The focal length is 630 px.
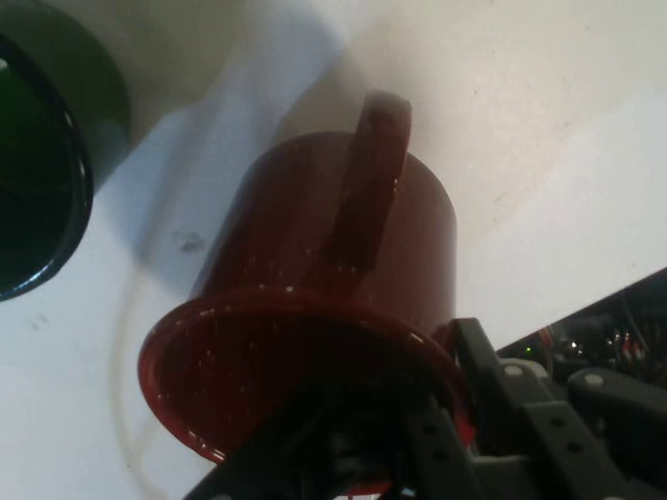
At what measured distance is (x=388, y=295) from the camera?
14.5 centimetres

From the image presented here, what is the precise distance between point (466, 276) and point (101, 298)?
0.544ft

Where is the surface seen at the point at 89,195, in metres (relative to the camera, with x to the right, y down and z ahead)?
(-0.072, -0.016, 0.187)

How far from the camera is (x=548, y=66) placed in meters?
0.251

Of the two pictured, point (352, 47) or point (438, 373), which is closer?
point (438, 373)

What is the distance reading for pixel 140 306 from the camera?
0.945 feet

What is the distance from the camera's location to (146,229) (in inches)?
10.70

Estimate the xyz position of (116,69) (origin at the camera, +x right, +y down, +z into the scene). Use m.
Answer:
(-0.083, -0.068, 0.241)

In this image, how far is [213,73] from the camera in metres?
0.245

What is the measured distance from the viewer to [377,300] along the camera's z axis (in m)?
0.142

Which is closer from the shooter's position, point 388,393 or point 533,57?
point 388,393

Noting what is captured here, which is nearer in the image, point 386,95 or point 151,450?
point 386,95

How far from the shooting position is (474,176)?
10.63 inches

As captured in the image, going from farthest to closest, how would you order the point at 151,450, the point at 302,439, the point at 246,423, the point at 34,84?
1. the point at 151,450
2. the point at 246,423
3. the point at 34,84
4. the point at 302,439

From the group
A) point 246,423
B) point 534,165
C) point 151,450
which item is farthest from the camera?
point 151,450

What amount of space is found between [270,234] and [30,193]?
0.145m

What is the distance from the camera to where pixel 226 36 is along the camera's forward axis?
0.784ft

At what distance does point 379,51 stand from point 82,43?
4.26 inches

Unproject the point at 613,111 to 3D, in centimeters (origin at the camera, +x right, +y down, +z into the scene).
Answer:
(11.5, -5.7, 26.2)

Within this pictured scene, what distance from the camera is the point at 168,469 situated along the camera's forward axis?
1.090 feet

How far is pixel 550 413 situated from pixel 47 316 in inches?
9.52

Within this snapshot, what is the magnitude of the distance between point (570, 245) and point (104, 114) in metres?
0.203

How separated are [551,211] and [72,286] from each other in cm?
21.5
